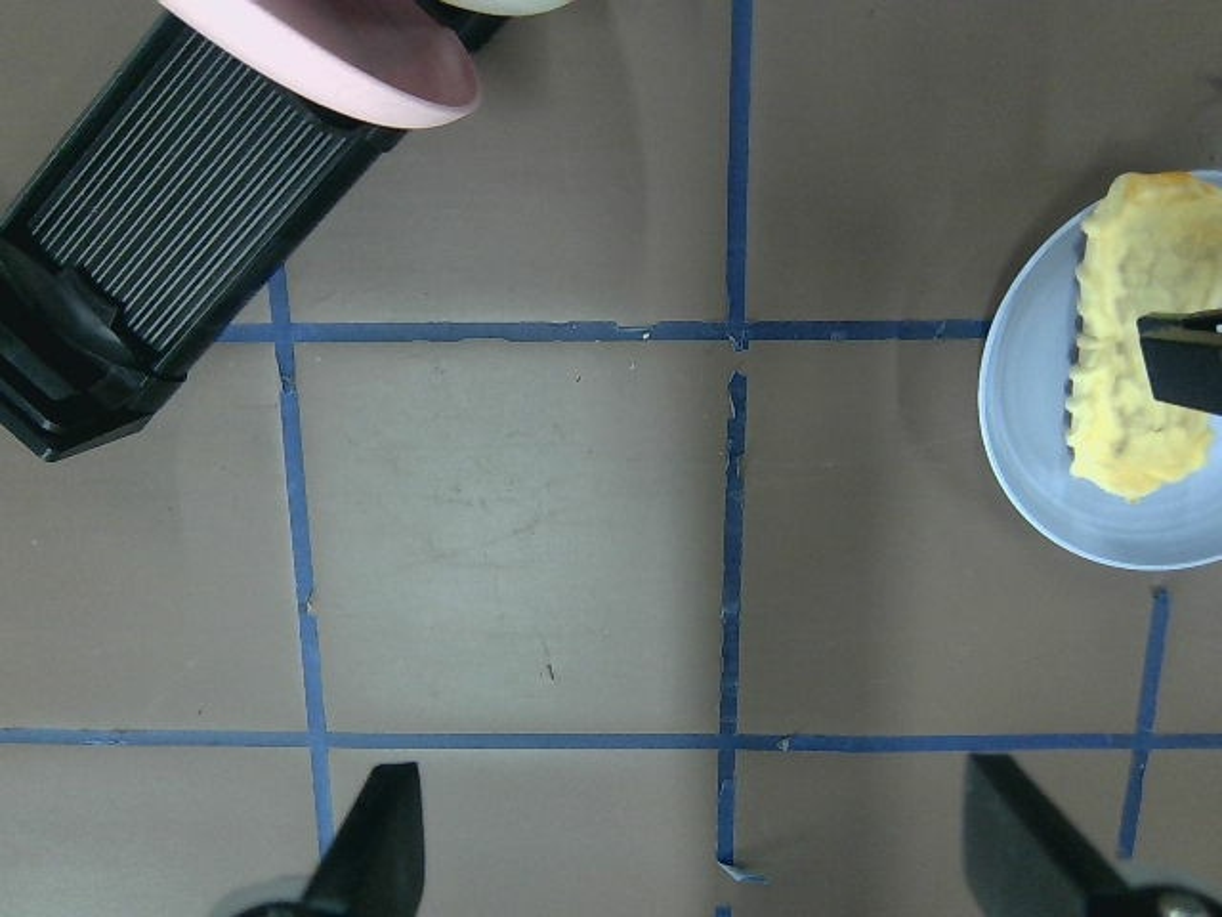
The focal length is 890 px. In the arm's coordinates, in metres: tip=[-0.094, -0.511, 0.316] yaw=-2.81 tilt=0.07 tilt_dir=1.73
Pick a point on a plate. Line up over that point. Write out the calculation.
Plate: pixel (1169, 530)
Where the gripper would land: (650, 456)
Error right in the picture ≈ 0.279 m
Error up in the picture ≈ -0.045 m
Picture right, in the arm's axes = (cos(yaw), sin(yaw)) = (cos(-2.81), sin(-2.81)) = (-0.946, -0.326)
Picture up, in the arm's axes = (-sin(yaw), cos(yaw)) = (0.326, -0.946)
Move = error right × picture right + error up × picture up = 0.279 × (-0.946, -0.326) + (-0.045) × (0.326, -0.946) = (-0.279, -0.048) m
New position = tip + move = (-0.094, -0.511) + (-0.279, -0.048) = (-0.373, -0.559) m
Length of the move = √((-0.279)² + (-0.048)²) = 0.283 m
Already lined up (within 0.02 m)? 0.283 ≥ 0.02, so no
